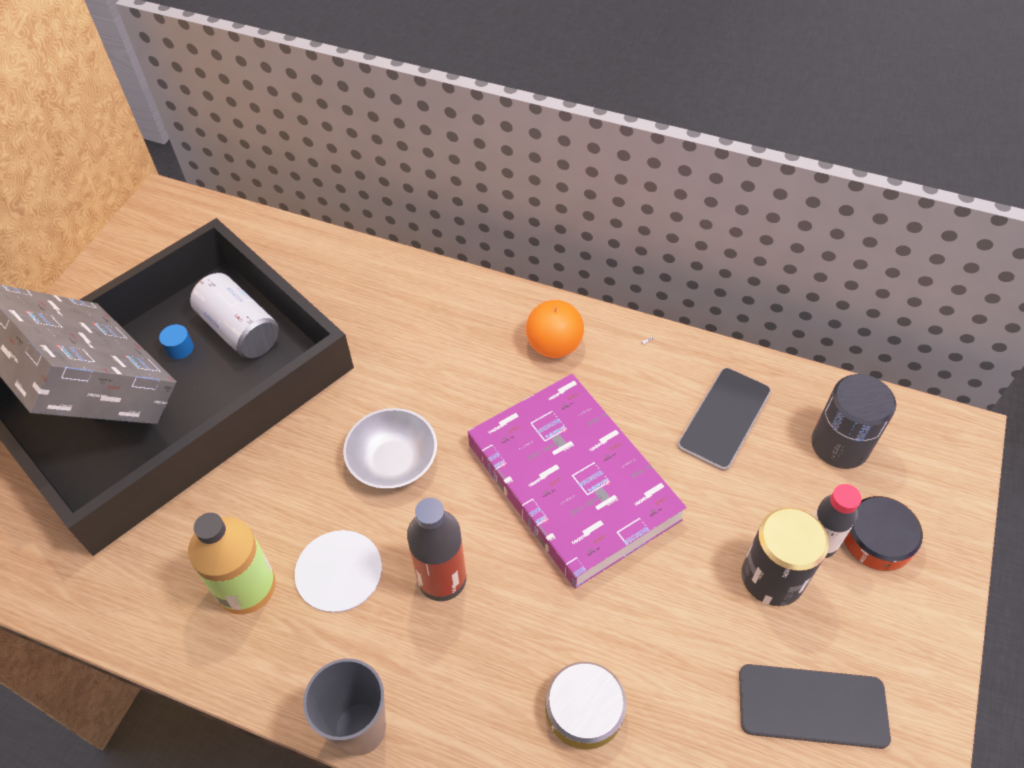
Comparing pixel (293, 761) and pixel (600, 677), the smaller distance from the camera belongs to pixel (600, 677).
Comparing the bowl seen at (390, 448) and pixel (691, 720), the smaller distance from the camera belongs to pixel (691, 720).
Comparing the can seen at (853, 421) and pixel (988, 369), the smaller distance from the camera belongs to the can seen at (853, 421).
The Euclidean distance from the bowl seen at (390, 448) to pixel (609, 487) measures 11.3 inches.
Straight-line distance, the can seen at (853, 421) to the book seen at (575, 479): 13.1 inches.
Seen from the camera, the book seen at (575, 479) lies at a depth of 44.5 inches.
By my estimate, pixel (295, 293) is 49.4 inches from the camera.
